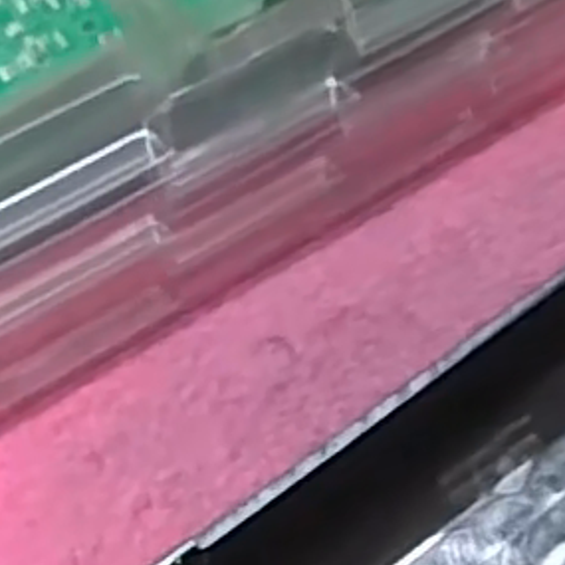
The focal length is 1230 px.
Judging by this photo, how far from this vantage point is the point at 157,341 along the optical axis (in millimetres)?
306

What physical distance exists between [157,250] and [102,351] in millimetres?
31

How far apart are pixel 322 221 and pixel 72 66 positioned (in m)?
0.081

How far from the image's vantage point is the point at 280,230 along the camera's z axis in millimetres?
321

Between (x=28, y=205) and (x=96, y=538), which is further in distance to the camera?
(x=96, y=538)

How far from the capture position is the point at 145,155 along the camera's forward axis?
0.863 ft

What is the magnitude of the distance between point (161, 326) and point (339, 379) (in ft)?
0.153

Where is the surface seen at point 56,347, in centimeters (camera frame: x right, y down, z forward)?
(-5.5, 1.6, 30.0)

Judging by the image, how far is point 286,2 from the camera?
28.8 centimetres

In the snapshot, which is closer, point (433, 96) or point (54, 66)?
point (54, 66)

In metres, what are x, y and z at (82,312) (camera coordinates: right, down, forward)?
(-0.048, 0.007, 0.298)

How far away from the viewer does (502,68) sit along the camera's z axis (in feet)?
1.074

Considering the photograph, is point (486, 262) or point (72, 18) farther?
point (486, 262)

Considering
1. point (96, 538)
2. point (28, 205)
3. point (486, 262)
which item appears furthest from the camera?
point (486, 262)

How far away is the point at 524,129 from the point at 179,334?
0.374ft

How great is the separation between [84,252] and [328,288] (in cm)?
6.8

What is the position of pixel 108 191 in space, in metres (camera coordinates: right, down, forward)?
(-0.037, -0.019, 0.264)

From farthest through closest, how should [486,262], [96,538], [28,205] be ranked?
[486,262], [96,538], [28,205]

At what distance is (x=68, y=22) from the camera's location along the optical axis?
28.8 cm

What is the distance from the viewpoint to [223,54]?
28.3 cm

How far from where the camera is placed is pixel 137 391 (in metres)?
0.299

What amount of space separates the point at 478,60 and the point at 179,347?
0.354 feet

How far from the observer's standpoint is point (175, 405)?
29.8 centimetres
